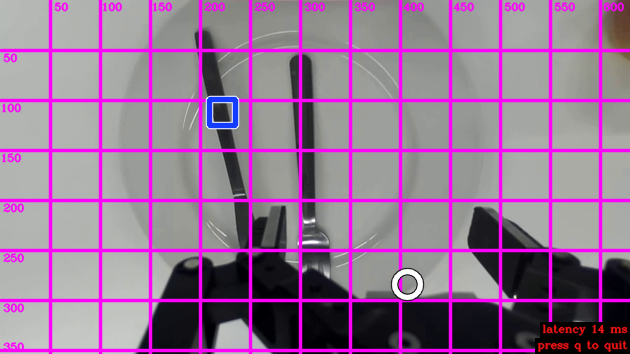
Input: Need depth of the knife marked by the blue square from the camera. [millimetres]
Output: Approximately 234 mm.
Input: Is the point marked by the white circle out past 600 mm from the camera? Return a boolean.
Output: False
